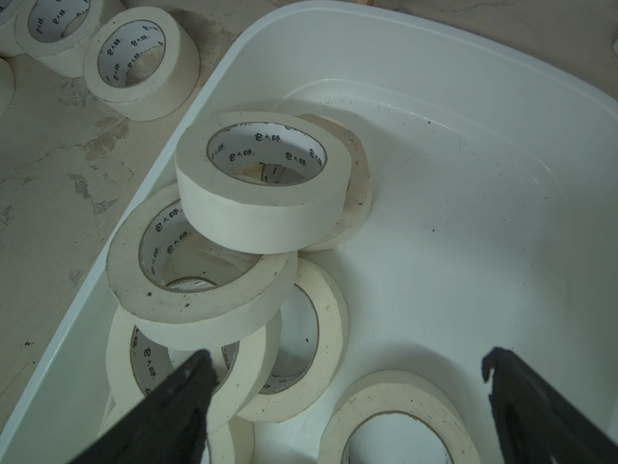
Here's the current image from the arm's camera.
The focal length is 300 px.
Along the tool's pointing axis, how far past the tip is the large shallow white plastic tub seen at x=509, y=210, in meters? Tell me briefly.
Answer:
Close to 0.186 metres.
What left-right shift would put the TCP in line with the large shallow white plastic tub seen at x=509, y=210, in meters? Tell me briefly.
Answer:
0.145 metres to the right, more or less.
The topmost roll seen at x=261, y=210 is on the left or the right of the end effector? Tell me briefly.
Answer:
Should be left.
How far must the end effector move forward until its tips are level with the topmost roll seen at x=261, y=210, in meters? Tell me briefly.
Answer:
0.090 metres or so.
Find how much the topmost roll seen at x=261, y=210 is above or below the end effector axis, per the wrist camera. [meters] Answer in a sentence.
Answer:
Go 0.003 metres up.
